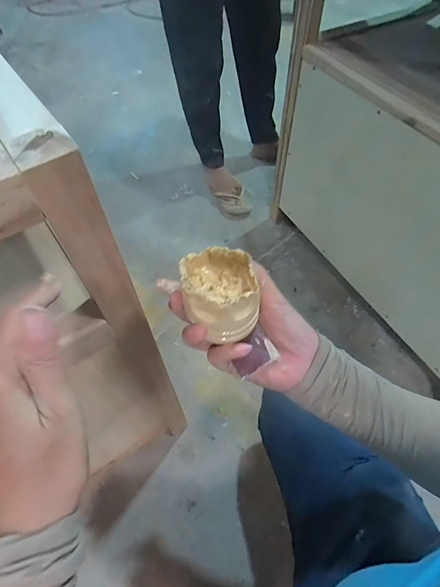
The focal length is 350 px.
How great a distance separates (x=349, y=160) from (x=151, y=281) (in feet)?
2.099

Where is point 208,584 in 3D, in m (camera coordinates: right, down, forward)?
(-0.023, 0.561, 0.672)

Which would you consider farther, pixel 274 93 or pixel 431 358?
pixel 274 93

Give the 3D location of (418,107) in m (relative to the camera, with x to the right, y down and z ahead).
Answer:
(0.343, -0.322, 0.602)

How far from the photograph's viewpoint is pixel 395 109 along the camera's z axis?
61.8 cm

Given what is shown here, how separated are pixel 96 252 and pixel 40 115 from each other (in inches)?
4.20

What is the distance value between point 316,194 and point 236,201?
1.155 ft

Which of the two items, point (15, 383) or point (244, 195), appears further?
point (244, 195)

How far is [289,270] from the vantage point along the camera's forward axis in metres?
1.078

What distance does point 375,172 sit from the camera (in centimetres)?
76.8

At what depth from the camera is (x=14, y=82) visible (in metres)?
0.287

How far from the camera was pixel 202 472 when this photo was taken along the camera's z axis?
2.582ft

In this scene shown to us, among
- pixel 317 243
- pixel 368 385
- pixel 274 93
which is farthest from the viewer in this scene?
pixel 274 93

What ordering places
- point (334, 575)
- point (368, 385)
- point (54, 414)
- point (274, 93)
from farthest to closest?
1. point (274, 93)
2. point (334, 575)
3. point (368, 385)
4. point (54, 414)

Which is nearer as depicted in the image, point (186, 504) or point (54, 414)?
point (54, 414)

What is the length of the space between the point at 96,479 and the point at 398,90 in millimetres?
982

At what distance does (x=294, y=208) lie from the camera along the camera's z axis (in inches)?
41.68

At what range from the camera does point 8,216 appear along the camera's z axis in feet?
0.755

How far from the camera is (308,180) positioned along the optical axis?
96.4 cm

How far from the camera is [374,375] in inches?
12.29

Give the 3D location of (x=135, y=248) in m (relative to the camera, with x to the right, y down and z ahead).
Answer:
(-0.266, -0.140, 1.095)

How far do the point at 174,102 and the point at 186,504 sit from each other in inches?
58.96

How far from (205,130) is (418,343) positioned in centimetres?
87.4
